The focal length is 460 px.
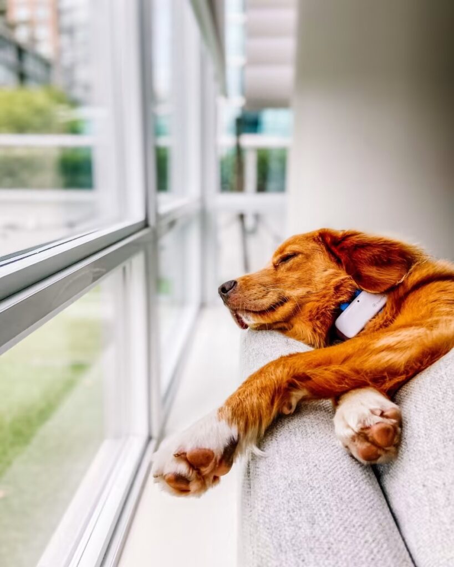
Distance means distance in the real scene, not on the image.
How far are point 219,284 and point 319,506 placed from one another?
0.36 metres

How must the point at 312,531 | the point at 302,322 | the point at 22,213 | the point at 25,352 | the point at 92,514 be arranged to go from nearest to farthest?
the point at 312,531
the point at 302,322
the point at 92,514
the point at 25,352
the point at 22,213

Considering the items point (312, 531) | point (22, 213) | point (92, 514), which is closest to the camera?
point (312, 531)

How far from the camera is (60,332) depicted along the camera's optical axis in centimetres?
362

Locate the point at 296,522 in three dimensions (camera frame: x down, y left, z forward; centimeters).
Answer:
(24, -7, 46)

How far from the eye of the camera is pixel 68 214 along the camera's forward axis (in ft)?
18.1

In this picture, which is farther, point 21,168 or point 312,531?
point 21,168

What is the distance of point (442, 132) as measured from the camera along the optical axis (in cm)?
87

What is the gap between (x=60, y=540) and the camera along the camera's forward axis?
964 mm

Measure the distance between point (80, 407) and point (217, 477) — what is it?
6.99 feet

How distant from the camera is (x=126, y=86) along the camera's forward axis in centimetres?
137

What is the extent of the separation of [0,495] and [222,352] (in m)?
1.07

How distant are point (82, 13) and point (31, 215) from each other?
2117mm

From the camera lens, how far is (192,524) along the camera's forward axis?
894 millimetres

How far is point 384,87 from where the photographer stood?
88 centimetres

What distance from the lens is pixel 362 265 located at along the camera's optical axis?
55 centimetres

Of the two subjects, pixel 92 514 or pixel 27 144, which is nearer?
pixel 92 514

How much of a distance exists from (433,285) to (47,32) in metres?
6.02

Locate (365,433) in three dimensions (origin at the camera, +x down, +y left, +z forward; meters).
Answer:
(0.16, -0.15, 0.50)

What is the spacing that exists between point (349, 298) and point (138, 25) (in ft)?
3.70

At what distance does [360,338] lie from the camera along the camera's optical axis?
0.53m

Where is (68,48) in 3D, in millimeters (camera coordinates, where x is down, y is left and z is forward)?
(-2758, 1858, 5406)

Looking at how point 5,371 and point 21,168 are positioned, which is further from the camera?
point 21,168
